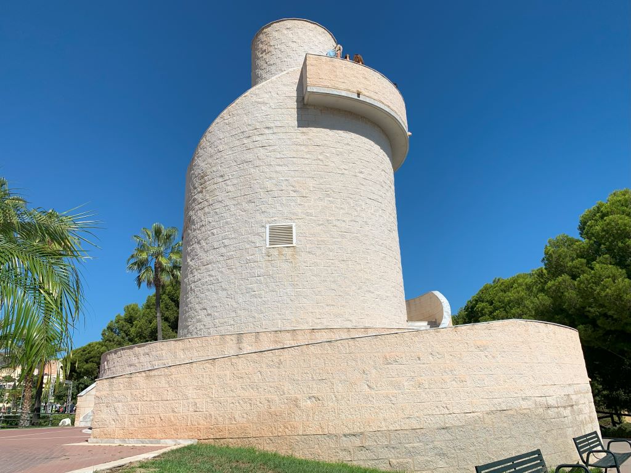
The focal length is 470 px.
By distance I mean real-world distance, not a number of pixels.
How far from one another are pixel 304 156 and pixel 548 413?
331 inches

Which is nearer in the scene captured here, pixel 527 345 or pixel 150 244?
pixel 527 345

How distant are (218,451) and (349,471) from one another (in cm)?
195

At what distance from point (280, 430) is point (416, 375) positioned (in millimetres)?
2449

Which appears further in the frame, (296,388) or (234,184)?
(234,184)

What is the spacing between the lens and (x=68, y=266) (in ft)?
19.6

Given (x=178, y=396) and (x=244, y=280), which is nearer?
(x=178, y=396)

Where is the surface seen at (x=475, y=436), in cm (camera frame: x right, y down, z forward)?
(267, 333, 781)

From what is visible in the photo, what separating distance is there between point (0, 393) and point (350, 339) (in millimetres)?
25951

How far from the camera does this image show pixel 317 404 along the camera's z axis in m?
7.80

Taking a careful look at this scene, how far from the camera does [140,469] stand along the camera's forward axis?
5.59 m

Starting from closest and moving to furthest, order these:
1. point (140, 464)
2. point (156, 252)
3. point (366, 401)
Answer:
point (140, 464)
point (366, 401)
point (156, 252)

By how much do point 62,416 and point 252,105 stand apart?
17467 millimetres

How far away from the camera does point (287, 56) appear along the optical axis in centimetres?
1603

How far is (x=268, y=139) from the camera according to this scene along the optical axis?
523 inches

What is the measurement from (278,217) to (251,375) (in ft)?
17.2

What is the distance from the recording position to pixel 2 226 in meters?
5.94

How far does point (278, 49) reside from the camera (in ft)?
53.1

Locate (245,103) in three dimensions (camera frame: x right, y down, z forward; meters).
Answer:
(-2.07, -3.96, 13.90)

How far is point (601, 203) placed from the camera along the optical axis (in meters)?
18.8

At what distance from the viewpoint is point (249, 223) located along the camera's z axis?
12531 mm

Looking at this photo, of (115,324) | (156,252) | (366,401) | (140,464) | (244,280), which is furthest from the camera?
(115,324)

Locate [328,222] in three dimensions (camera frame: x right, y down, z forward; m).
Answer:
(0.34, -0.37, 12.49)
